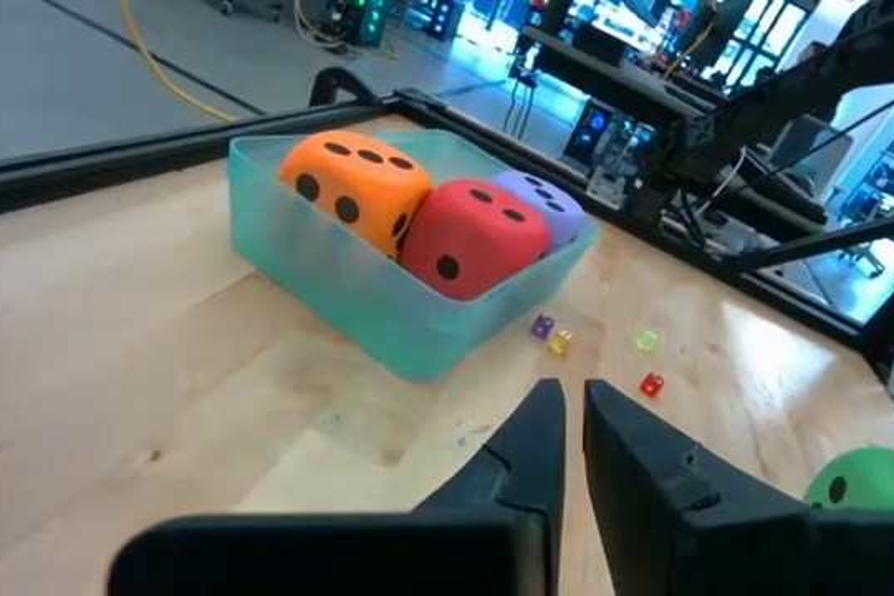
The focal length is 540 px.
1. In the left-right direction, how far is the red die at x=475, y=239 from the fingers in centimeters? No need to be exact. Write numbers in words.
Left: four centimetres
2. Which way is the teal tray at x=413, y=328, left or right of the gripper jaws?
Left
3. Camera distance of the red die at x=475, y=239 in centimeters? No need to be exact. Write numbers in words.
Thirty-four centimetres
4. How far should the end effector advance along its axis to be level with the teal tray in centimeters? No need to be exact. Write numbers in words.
Eighteen centimetres
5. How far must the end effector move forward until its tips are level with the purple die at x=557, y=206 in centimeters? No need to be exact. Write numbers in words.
Thirty-four centimetres
